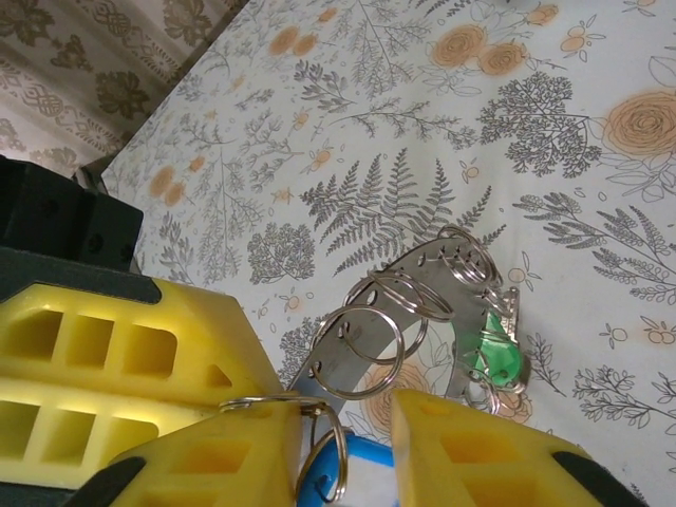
In the camera's view, which way would the blue tag at (364, 470) need to slide to line up with the green tag at (494, 357): right or left? Return JSON.
Answer: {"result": "right"}
After swapping the green tag at (494, 357) with the blue tag at (364, 470), is the green tag at (494, 357) on the left or right side of the blue tag at (364, 470), as seen by the camera? Return JSON.
Answer: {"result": "left"}
